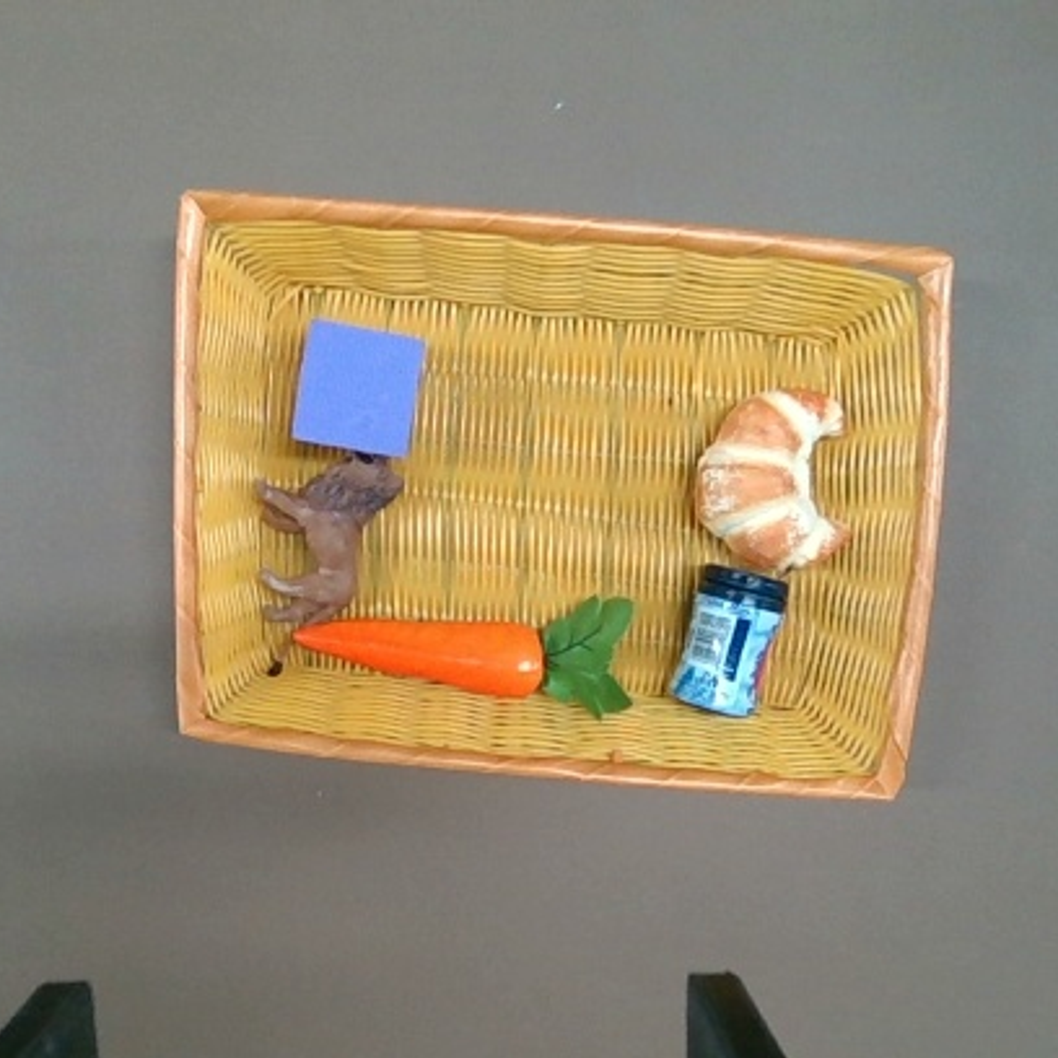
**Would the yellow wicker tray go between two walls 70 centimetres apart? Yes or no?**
yes

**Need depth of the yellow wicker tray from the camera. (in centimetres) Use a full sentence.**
The distance between the camera and the yellow wicker tray comes out to 56.5 centimetres.

